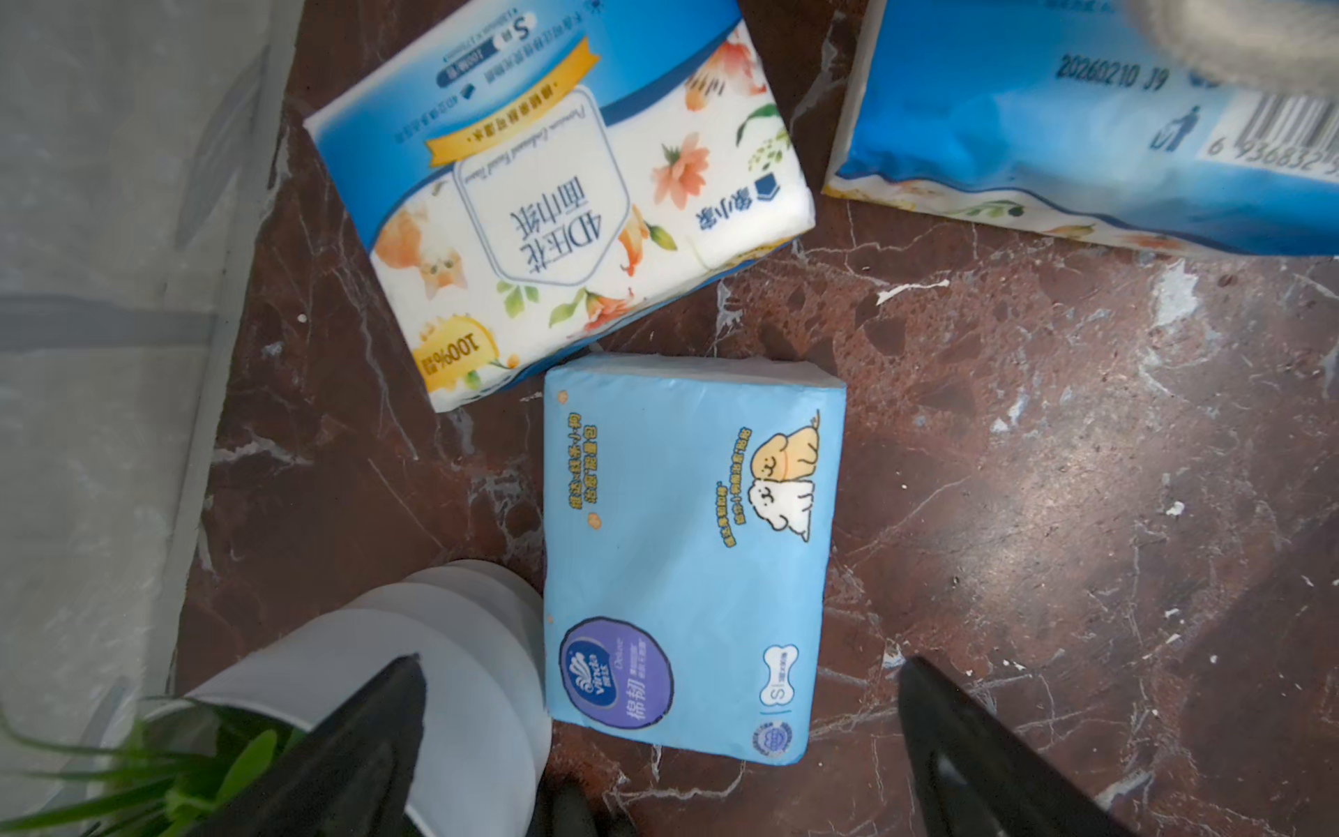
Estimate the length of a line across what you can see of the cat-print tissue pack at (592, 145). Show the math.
True size: about 12.4 cm
Endpoints: (366, 248), (761, 69)
Apparent size = sqrt((761 - 366)^2 + (248 - 69)^2) = 434 px
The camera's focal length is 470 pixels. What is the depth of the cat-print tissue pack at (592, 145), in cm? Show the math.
Depth = focal length * true size / apparent size = 470 * 12.4 / 434 = 13.4 cm
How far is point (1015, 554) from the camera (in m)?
0.20
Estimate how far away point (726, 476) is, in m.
0.15
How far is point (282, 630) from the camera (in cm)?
27.6
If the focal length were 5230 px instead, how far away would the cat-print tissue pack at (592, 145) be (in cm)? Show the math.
Depth = focal length * true size / apparent size = 5230 * 12.4 / 434 = 149.4 cm
